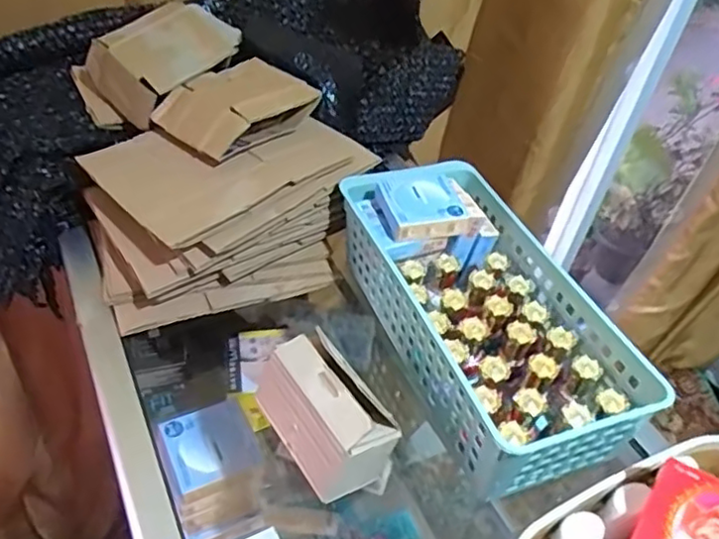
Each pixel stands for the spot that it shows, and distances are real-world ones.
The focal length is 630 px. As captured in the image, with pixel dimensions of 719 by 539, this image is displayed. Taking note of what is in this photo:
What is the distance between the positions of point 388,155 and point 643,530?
1.665 ft

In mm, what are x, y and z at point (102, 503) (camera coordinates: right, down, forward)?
(-554, 506, 1343)

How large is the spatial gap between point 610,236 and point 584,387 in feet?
5.67

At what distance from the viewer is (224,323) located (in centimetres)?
78.9

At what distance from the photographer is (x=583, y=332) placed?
0.49 meters

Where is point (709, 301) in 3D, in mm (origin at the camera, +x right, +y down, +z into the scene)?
(841, 78, 1565)

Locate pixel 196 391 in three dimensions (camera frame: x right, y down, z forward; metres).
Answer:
(-0.190, 0.143, 0.734)

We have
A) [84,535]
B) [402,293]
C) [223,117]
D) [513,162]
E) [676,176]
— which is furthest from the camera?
[676,176]

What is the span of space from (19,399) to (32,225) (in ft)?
1.74

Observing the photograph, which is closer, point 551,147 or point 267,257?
point 267,257

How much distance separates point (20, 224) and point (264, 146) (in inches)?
9.95

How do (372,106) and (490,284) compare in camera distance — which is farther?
(372,106)

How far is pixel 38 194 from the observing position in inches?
23.26

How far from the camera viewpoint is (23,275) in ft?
2.11

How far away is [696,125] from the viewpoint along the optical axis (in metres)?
1.82

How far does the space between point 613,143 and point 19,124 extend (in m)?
1.12

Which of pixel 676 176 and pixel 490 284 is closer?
pixel 490 284

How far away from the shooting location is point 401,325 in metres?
0.52

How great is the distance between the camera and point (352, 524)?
0.87 metres

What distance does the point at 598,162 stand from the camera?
1358mm

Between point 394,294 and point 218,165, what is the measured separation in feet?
0.64

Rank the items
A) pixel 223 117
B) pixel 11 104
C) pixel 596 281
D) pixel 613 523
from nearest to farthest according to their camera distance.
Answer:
pixel 613 523 → pixel 223 117 → pixel 11 104 → pixel 596 281

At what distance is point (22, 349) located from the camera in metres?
0.94
